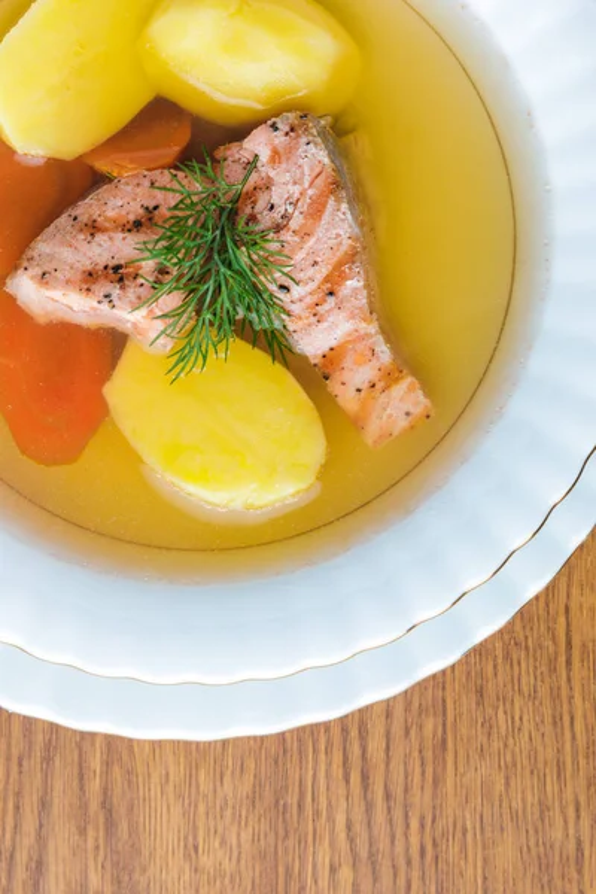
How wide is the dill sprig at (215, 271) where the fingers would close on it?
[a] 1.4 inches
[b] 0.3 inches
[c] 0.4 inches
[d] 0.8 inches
[a]

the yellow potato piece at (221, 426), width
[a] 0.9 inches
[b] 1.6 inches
[b]

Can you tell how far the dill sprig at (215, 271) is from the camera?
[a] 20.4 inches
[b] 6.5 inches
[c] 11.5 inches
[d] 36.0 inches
[c]

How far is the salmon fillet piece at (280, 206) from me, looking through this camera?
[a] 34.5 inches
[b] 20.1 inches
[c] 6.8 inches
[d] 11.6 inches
[d]

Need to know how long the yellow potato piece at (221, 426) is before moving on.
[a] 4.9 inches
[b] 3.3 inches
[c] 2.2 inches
[c]

